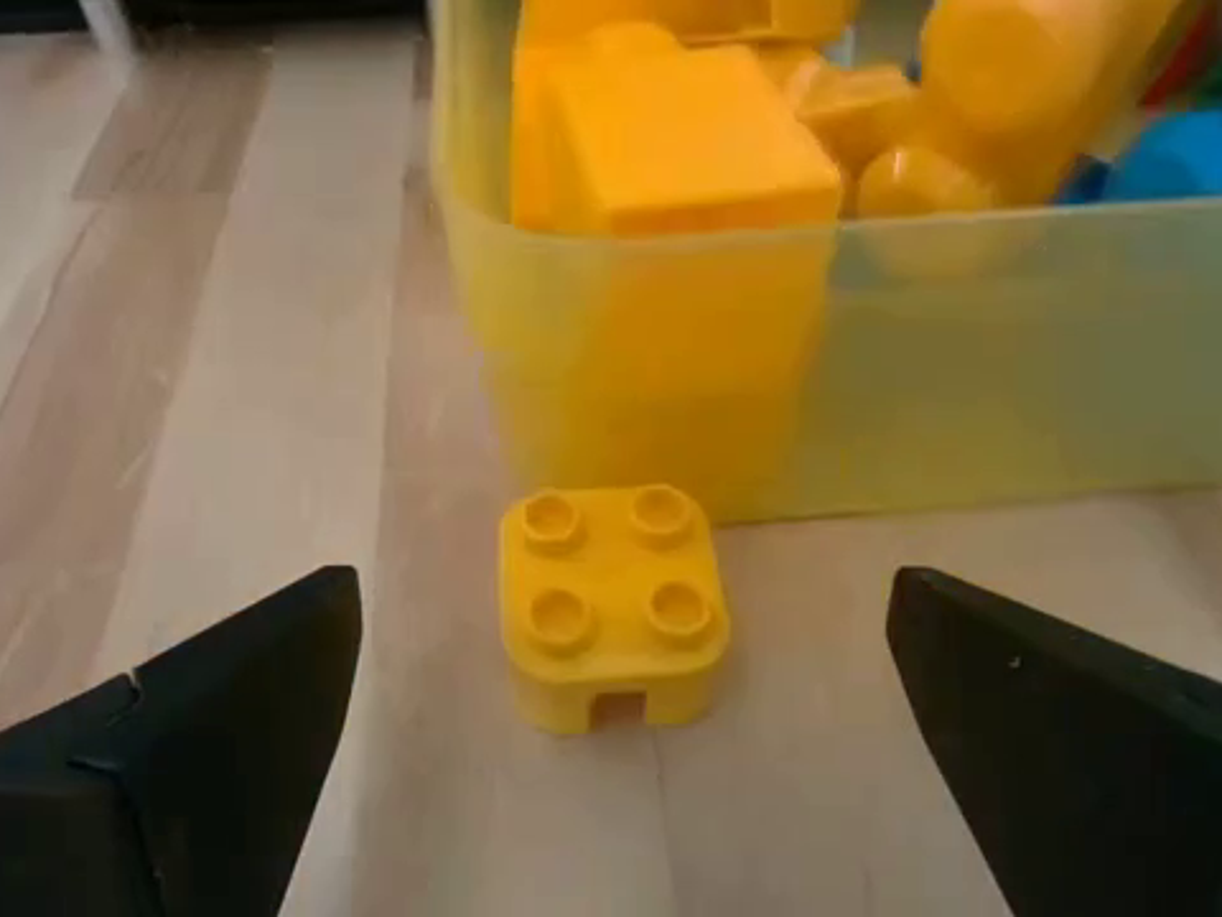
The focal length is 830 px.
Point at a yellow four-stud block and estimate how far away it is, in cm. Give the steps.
Pixel: (612, 607)
Endpoints: (499, 617), (724, 595)
Apparent span = √((724 - 499)² + (617 - 595)²) = 226 px
True span ≈ 3.2 cm
Depth = focal length × true span / apparent span = 830 × 3.2 / 226 = 11.8 cm
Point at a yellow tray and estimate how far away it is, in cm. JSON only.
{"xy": [963, 360], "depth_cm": 11.9}
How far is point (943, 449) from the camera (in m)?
0.137
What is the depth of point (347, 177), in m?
0.220
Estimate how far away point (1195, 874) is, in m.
0.062
